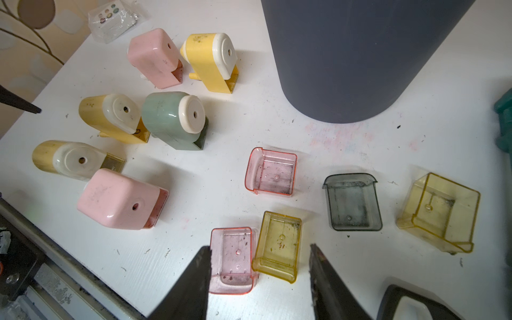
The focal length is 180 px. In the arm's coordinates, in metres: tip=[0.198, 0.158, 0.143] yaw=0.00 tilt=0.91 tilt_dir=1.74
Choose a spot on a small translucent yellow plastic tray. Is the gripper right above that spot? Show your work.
Small translucent yellow plastic tray: at (278, 243)
Going straight down, the gripper lands at: (285, 251)
Offset right in the picture ≈ -0.008 m
Offset up in the picture ≈ 0.008 m
Picture right, in the arm's axes = (cos(yaw), sin(yaw)) = (cos(0.00), sin(0.00)) = (1.000, 0.000)
Picture up, in the arm's axes = (-sin(yaw), cos(yaw)) = (0.000, 1.000)
Move = offset right * picture right + offset up * picture up = -0.008 * (1.000, 0.000) + 0.008 * (0.000, 1.000) = (-0.008, 0.008) m
New position = tip + move = (0.198, 0.158) + (-0.008, 0.008) = (0.190, 0.166) m
Distance to move = sqrt((-0.008)^2 + 0.008^2) = 0.011 m
Lined up (within 0.02 m)? 0.011 < 0.02, so yes
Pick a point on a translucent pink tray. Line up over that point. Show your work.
Translucent pink tray: at (231, 258)
Going straight down, the gripper lands at: (285, 251)
Offset right in the picture ≈ -0.069 m
Offset up in the picture ≈ -0.008 m
Picture right, in the arm's axes = (cos(yaw), sin(yaw)) = (cos(0.00), sin(0.00)) = (1.000, 0.000)
Picture up, in the arm's axes = (-sin(yaw), cos(yaw)) = (0.000, 1.000)
Move = offset right * picture right + offset up * picture up = -0.069 * (1.000, 0.000) + (-0.008) * (0.000, 1.000) = (-0.069, -0.008) m
New position = tip + move = (0.198, 0.158) + (-0.069, -0.008) = (0.129, 0.150) m
Distance to move = sqrt((-0.069)^2 + (-0.008)^2) = 0.069 m
Lined up before the move (within 0.02 m)? 0.069 >= 0.02, so no
